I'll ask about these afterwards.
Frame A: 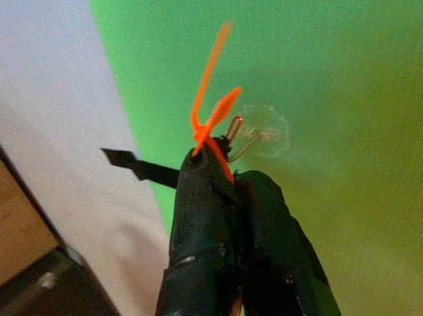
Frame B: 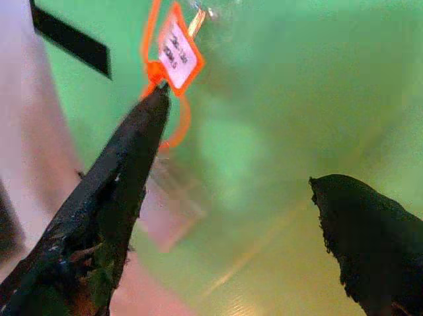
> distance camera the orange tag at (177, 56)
around 92mm
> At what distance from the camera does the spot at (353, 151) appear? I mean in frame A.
around 98mm
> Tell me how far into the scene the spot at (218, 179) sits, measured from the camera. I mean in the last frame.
around 137mm
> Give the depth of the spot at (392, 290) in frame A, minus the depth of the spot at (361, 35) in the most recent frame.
42mm
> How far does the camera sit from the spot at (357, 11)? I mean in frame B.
around 76mm
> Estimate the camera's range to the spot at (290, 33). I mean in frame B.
around 89mm
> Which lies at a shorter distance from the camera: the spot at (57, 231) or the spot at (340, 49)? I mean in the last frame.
the spot at (57, 231)
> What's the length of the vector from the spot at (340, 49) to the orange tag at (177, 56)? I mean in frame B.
around 53mm
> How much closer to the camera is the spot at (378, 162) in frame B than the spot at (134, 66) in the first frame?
56mm
